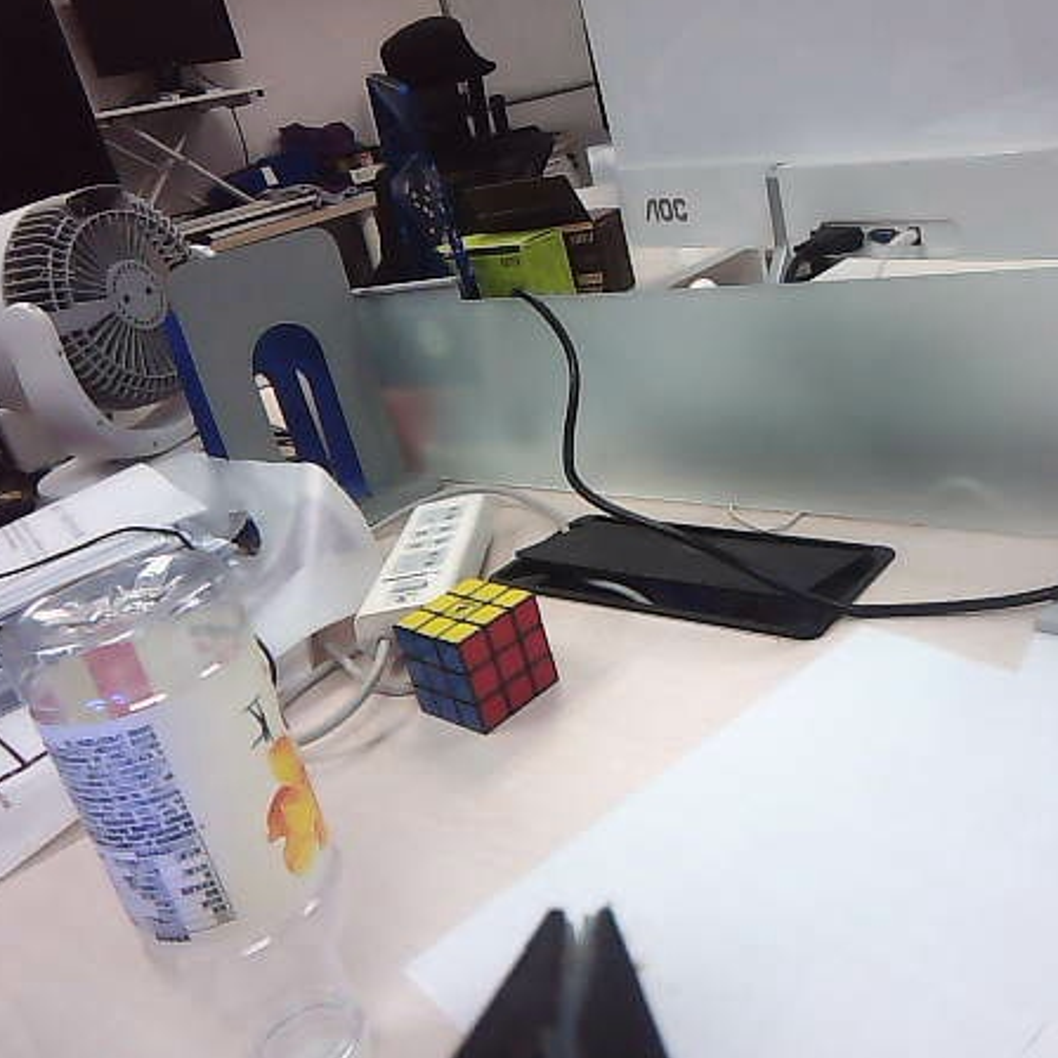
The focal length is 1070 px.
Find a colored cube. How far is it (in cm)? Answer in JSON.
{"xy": [478, 652], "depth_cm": 57.1}
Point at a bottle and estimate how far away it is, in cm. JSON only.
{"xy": [135, 664], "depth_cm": 30.0}
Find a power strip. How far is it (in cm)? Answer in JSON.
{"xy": [440, 546], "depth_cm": 73.3}
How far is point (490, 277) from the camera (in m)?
1.087
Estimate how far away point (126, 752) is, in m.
0.302
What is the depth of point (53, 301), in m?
0.915
